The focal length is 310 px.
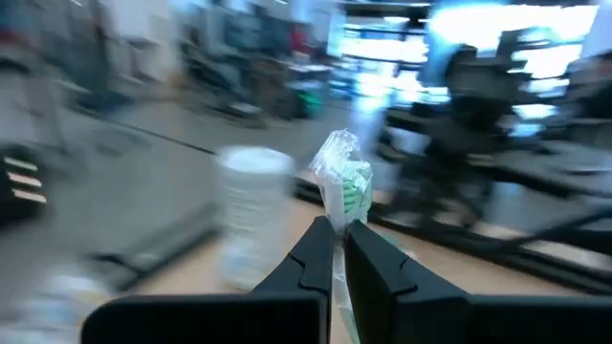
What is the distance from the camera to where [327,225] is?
0.100m

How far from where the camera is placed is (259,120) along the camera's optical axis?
4.776 metres

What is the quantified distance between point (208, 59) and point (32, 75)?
96.48 inches

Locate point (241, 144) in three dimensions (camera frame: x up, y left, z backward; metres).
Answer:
(0.366, 0.810, -3.748)

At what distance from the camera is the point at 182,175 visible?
9.273 feet

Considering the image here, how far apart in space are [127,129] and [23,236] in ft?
7.488

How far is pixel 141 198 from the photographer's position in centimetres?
238.5

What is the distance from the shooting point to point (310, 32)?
181.35 inches

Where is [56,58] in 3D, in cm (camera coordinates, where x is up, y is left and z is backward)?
(95.3, 206.2, -251.2)

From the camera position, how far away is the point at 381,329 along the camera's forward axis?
2.61 inches

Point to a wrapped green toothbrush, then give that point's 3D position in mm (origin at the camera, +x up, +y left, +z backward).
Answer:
(346, 189), at (-5, -13, -103)

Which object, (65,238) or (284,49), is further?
(284,49)

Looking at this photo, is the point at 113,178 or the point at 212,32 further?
the point at 212,32

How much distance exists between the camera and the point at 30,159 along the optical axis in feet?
6.418

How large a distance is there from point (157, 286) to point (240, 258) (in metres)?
0.152

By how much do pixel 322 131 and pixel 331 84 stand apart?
2.499 feet

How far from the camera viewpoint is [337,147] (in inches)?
4.27

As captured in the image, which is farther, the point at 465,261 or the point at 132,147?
the point at 132,147
